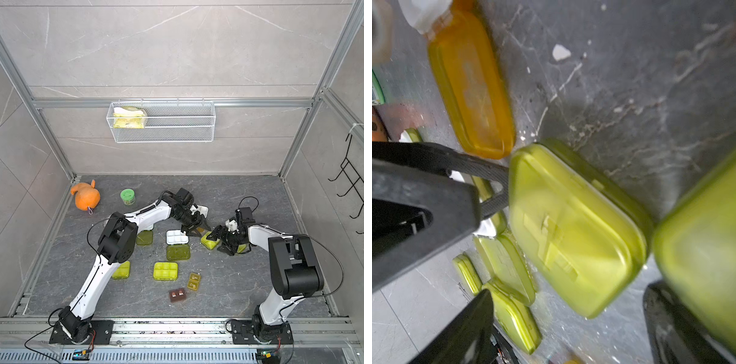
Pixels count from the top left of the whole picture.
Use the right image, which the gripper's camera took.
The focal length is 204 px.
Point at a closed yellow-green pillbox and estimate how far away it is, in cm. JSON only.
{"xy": [576, 226], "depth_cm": 8.3}
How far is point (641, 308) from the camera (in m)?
0.104
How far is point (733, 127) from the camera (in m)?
0.056
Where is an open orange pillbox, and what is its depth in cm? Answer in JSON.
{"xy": [472, 88], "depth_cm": 13.2}
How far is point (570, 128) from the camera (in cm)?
9.5
